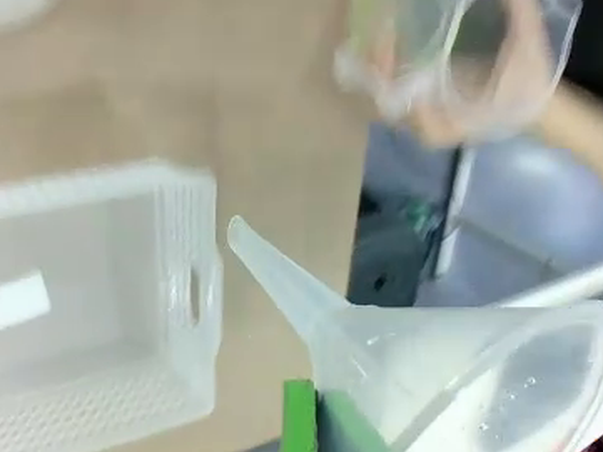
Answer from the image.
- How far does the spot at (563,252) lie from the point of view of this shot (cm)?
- Roughly 285.6 cm
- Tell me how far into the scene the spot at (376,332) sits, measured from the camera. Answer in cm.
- Roughly 14.4 cm
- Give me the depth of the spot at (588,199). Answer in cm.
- Roughly 282.3 cm
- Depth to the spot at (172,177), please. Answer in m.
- Roughly 0.410 m
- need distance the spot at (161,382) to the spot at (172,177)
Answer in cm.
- Roughly 20.8 cm
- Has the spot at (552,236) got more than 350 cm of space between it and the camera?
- No
